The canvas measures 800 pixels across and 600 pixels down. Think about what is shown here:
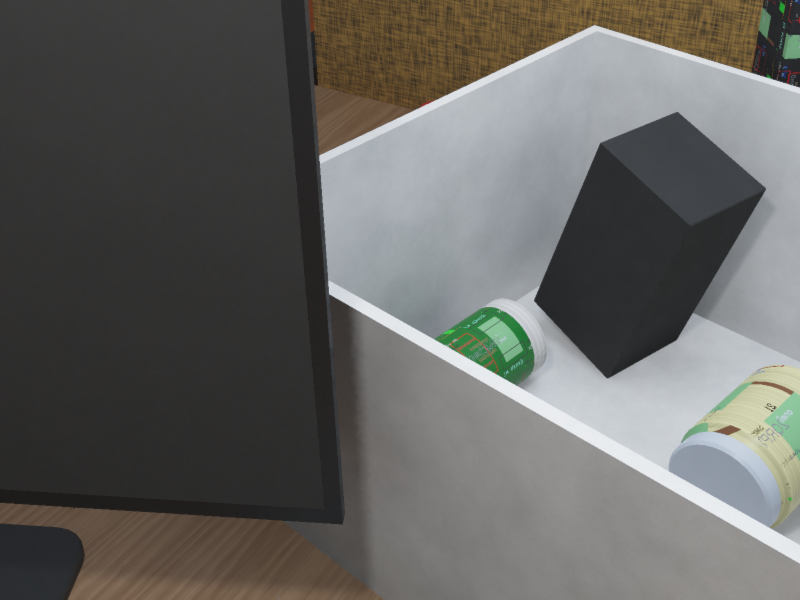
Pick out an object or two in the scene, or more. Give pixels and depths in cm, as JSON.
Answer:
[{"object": "box", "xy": [645, 241], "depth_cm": 78.5}]

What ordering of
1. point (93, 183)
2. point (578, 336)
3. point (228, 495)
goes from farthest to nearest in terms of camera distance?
point (578, 336) → point (228, 495) → point (93, 183)

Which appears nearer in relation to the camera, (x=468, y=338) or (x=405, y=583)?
(x=405, y=583)

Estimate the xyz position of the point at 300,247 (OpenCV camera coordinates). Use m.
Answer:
(-0.044, -0.023, 0.494)

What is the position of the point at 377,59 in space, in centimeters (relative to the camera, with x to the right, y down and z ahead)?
(-2.7, -29.0, 135.1)

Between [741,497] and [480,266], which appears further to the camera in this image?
[480,266]

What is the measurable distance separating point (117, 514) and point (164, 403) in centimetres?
24.9

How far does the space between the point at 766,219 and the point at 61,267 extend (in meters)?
0.55

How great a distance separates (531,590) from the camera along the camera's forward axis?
583mm

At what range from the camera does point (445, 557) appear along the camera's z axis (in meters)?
0.63

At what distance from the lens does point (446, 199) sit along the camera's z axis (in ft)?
2.73

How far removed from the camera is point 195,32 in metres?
0.44

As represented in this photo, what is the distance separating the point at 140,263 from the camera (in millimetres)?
508

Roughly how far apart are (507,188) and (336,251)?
185 millimetres

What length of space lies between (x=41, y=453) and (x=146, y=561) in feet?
0.58

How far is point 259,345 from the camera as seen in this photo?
1.733 feet

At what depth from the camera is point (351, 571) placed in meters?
0.72

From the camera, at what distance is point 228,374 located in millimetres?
541
